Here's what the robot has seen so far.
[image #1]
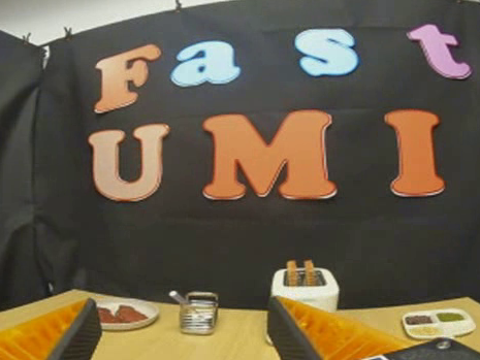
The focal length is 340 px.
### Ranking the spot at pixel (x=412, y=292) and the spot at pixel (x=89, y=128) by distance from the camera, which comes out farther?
The spot at pixel (x=89, y=128)

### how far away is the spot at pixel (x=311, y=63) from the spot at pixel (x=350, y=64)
~4.9 inches

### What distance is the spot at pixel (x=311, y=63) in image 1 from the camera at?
~38.4 inches

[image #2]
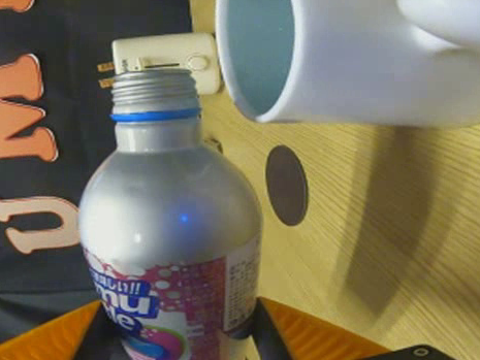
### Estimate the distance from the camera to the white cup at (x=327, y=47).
~3.0 inches

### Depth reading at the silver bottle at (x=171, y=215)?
~3.8 inches

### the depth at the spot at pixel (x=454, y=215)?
~4.9 inches

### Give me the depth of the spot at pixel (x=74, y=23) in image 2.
~26.1 inches

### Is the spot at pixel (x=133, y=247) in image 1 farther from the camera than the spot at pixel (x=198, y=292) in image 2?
Yes

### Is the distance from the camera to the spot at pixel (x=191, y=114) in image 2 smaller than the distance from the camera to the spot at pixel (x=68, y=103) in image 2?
Yes

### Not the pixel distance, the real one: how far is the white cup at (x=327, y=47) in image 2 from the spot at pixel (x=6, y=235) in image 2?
~46.1 inches

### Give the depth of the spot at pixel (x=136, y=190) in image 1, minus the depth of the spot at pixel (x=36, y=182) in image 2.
8.1 inches

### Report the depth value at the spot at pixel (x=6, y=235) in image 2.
~35.8 inches

